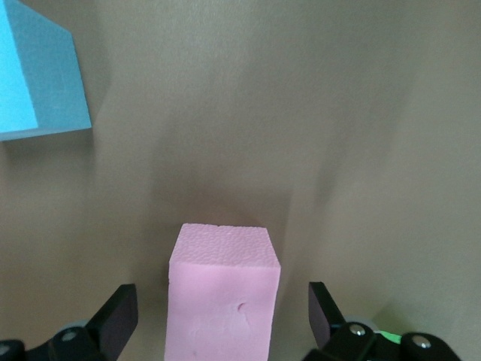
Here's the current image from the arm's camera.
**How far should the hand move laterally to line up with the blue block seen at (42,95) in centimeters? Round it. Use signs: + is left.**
9

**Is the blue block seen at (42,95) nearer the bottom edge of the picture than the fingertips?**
no

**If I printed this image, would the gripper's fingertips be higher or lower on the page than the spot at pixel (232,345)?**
higher

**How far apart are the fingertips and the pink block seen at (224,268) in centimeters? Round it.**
2

